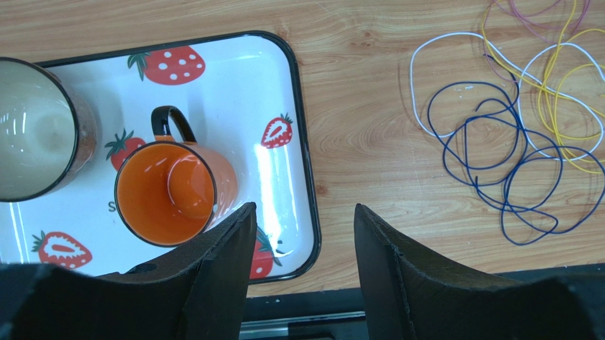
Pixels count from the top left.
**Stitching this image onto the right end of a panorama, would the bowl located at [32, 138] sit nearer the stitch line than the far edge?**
yes

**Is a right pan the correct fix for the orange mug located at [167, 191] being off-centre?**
no

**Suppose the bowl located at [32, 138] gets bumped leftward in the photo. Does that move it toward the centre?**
no

